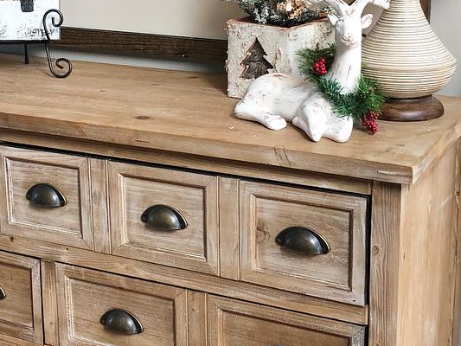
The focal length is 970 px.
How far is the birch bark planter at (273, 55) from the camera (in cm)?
166.7
